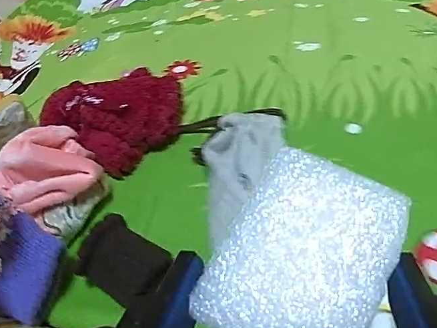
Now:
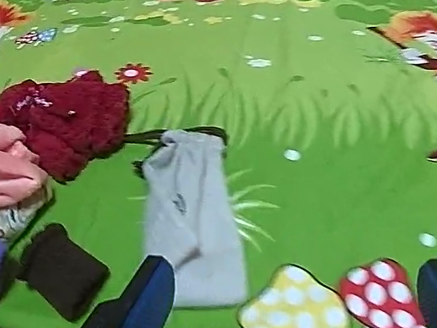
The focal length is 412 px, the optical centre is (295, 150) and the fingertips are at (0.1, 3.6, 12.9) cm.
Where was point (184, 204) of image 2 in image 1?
[250, 182]
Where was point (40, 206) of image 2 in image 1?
[97, 202]
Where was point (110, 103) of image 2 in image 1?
[162, 95]
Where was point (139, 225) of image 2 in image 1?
[203, 210]
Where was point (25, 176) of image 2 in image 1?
[80, 170]
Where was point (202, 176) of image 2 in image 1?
[265, 154]
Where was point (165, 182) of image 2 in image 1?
[227, 163]
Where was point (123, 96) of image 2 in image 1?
[175, 88]
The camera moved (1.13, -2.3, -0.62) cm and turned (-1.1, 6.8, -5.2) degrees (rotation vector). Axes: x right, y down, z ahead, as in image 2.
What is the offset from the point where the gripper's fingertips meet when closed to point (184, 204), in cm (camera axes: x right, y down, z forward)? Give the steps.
In image 1: (250, 182)
Lens distortion: small
With the camera's turn undone = (250, 182) rotated by (1.1, -6.8, 5.2) degrees = (197, 168)
Shift in y = 168 - 204 = -36 px
Pixels from centre = 168 - 150 = 18 px
Depth = (focal length * move down - pixels from centre * move ahead) / shift = (412 * (-2.3) - 18 * (-0.62)) / (-36) = (-947.6 - (-11.16)) / (-36) = -936.44 / (-36) = 26.0 cm
Right of the camera ~ -7.2 cm
Down from the camera ~ 3.5 cm
Offset = (right, down, depth) - fingertips = (-7.2, 3.5, 26.0) - (0.1, 3.6, 12.9) = (-7.3, -0.1, 13.1) cm
If I closed now, would that point be between the fingertips? no
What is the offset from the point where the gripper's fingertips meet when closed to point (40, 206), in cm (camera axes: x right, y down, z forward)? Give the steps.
In image 1: (97, 202)
Lens distortion: too large to triangulate
Depth ~ 25.6 cm
Right of the camera ~ -18.6 cm
Down from the camera ~ 4.1 cm
Offset = (right, down, depth) - fingertips = (-18.6, 4.1, 25.6) - (0.1, 3.6, 12.9) = (-18.7, 0.5, 12.7) cm
If I closed now, would that point be between the fingertips? no
